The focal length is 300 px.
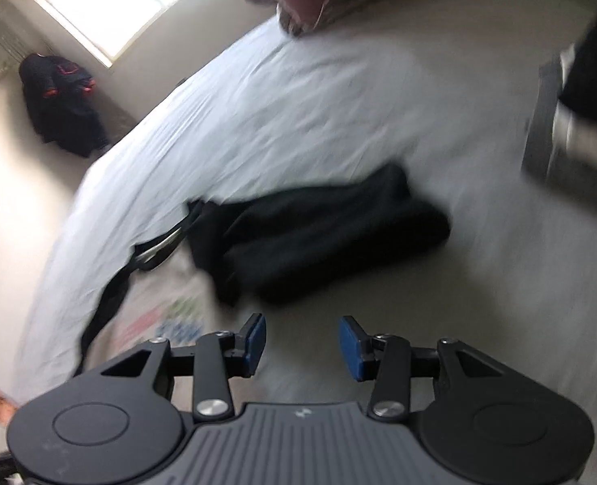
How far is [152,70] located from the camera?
1914mm

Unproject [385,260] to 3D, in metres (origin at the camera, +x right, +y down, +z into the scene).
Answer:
(0.057, 0.011, 0.191)

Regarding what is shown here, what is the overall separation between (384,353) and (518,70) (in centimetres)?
30.8

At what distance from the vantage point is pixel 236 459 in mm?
42

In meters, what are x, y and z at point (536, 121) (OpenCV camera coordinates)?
(0.160, -0.083, 0.144)

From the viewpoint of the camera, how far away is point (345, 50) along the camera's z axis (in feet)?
1.359

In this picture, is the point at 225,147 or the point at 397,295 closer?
the point at 397,295

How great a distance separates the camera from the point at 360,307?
0.644 ft

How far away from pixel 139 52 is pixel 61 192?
124.3 centimetres

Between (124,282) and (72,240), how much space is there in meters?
0.793

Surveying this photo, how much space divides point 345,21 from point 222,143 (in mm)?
382

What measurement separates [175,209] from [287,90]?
259 mm

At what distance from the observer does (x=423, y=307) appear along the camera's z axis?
171 mm

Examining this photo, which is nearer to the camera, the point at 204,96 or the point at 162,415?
the point at 162,415

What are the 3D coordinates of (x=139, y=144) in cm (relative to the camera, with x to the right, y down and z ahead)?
(-58.9, -36.6, 96.4)

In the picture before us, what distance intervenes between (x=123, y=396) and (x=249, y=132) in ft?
1.416

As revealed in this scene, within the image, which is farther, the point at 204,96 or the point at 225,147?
the point at 204,96

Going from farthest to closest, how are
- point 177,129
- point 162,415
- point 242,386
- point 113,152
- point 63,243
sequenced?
point 113,152 → point 63,243 → point 177,129 → point 242,386 → point 162,415

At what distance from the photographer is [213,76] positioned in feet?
2.889

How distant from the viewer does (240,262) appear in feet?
0.826

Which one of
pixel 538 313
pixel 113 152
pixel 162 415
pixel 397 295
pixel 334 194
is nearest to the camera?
pixel 162 415

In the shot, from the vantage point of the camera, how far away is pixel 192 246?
0.982ft

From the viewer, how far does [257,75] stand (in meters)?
0.587
